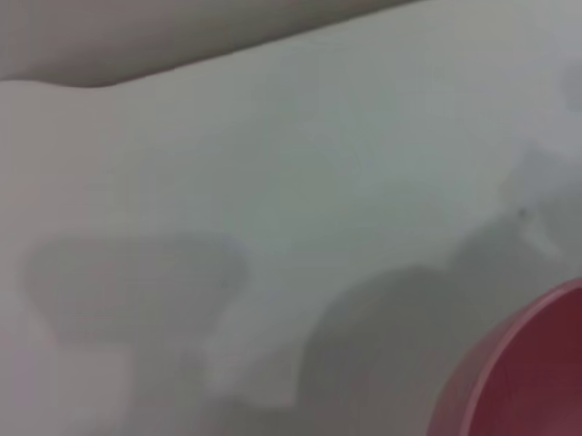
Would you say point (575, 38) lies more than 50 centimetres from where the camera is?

No.

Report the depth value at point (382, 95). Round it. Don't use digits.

Thirty-seven centimetres.

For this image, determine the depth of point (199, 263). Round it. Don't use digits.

Thirty-one centimetres.

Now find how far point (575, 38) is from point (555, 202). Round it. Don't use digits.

Fourteen centimetres.

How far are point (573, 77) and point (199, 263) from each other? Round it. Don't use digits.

Twenty-nine centimetres.

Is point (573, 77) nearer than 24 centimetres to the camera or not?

No.

